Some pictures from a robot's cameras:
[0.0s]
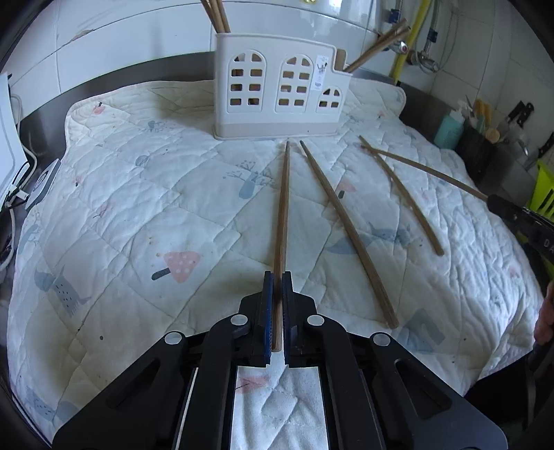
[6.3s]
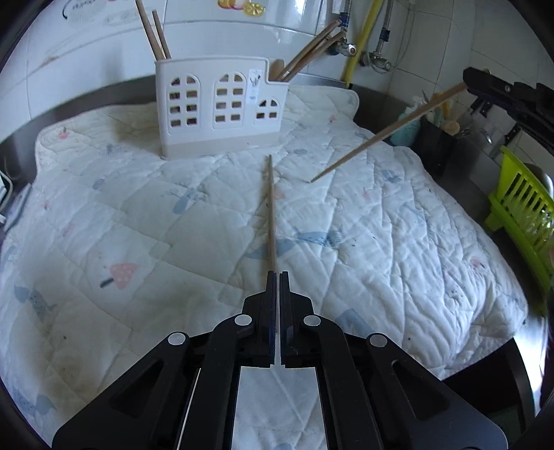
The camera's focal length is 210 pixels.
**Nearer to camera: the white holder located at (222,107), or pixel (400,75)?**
white holder located at (222,107)

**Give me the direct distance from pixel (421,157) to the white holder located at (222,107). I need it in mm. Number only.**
497

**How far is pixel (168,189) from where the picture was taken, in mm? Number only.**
220

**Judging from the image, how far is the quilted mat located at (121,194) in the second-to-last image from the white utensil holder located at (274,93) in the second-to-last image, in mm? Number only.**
215

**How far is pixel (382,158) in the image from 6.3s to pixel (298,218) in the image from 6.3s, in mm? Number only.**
270

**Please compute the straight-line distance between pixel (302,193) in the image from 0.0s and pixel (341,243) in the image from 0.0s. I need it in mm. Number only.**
64

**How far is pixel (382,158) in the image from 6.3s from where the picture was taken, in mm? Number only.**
373

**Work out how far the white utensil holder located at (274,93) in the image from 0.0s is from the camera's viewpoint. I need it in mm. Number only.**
234

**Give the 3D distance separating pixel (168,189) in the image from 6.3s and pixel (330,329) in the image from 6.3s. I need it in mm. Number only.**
223

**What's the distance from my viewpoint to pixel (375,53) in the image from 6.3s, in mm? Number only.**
395

